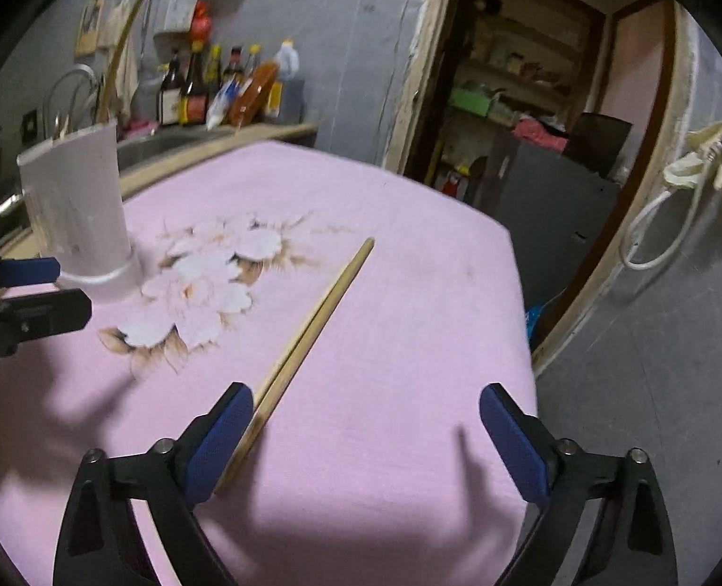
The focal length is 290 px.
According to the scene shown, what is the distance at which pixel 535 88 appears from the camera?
4.074 feet

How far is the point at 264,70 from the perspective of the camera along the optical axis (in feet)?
1.822

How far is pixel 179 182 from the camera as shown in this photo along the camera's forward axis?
12.95 inches

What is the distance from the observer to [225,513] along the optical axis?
91 mm

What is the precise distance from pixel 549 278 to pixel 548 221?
262mm

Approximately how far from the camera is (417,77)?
56.5 centimetres

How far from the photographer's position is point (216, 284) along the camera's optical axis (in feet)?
0.646

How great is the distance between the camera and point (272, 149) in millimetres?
452

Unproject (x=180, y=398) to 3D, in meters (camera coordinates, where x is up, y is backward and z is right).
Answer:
(-0.057, -0.129, -0.099)

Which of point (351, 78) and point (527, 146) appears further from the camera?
point (527, 146)

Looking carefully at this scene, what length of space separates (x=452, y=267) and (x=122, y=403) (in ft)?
0.939

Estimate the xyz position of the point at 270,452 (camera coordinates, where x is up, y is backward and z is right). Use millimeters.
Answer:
(-77, -120, -44)

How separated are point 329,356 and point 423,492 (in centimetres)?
9.5

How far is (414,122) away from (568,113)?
1.453 m

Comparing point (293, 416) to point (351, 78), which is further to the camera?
point (351, 78)

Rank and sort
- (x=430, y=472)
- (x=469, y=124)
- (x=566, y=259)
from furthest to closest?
(x=469, y=124), (x=566, y=259), (x=430, y=472)

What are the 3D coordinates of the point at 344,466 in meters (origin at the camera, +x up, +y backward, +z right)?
(-0.083, -0.122, -0.008)

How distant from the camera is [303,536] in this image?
0.092 m

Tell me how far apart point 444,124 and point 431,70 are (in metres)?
1.243

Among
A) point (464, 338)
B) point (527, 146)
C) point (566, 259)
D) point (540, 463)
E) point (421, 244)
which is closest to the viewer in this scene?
point (540, 463)

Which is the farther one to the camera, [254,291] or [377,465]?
[254,291]

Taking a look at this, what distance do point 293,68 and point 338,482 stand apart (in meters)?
0.814

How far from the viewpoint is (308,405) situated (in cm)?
14.4
